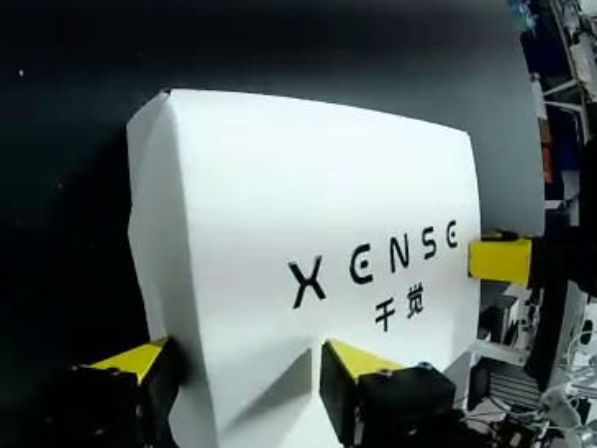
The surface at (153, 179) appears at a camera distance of 97 mm.
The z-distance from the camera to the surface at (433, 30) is 265 mm.
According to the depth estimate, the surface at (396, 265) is 149 mm from the camera.
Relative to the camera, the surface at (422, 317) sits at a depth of 172 mm.
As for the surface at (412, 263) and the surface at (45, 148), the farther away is the surface at (412, 263).
